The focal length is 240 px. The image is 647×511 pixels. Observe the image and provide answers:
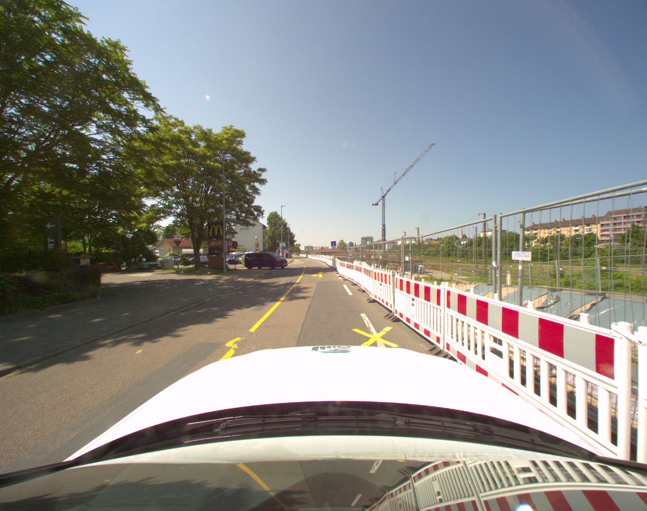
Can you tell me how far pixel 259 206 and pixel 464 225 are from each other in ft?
78.2

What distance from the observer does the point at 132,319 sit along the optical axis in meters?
6.24

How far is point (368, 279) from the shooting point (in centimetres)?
871

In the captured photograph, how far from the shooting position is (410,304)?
4.78 m

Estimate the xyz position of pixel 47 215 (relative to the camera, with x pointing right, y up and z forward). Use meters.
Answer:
(-12.20, 1.64, 10.52)

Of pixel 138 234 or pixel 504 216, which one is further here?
pixel 138 234

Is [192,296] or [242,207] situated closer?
[192,296]

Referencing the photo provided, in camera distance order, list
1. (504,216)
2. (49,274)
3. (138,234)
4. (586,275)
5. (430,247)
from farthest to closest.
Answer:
(138,234), (586,275), (49,274), (430,247), (504,216)

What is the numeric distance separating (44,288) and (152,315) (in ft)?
11.3

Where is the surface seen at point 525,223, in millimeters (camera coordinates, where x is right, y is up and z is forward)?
(2184, 332, 2681)

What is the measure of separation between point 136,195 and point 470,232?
12.7 metres

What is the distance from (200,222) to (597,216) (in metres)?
26.3

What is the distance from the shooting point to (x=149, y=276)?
62.3 ft

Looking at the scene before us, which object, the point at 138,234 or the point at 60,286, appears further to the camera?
the point at 138,234

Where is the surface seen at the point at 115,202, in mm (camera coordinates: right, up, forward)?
(-8699, 2096, 9893)

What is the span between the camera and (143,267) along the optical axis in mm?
24800

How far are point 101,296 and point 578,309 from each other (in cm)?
2037

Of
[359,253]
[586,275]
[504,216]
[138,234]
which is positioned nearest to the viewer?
[504,216]

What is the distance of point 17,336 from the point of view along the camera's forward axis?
4844 mm

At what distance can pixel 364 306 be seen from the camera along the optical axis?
7.28 metres

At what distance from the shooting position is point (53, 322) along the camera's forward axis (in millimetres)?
5777

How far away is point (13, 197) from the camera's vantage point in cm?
919

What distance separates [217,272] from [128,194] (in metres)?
10.5
